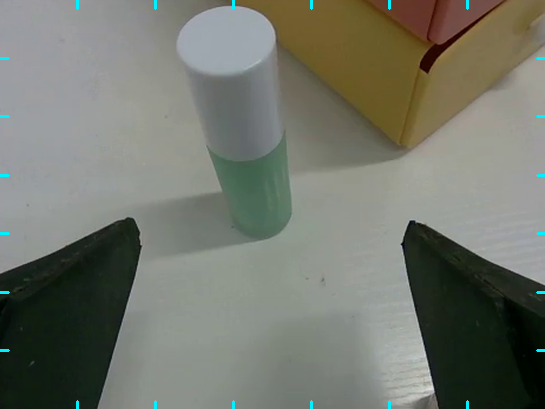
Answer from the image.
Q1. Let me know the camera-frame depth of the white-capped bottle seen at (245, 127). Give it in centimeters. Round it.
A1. 15

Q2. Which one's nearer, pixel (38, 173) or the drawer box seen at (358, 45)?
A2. drawer box seen at (358, 45)

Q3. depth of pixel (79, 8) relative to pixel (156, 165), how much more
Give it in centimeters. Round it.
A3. 7

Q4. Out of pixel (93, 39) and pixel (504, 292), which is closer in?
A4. pixel (504, 292)

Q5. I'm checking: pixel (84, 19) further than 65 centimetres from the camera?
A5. Nope

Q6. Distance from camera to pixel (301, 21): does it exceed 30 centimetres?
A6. Nope

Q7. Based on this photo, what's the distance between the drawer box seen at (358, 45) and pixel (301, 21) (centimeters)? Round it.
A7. 5

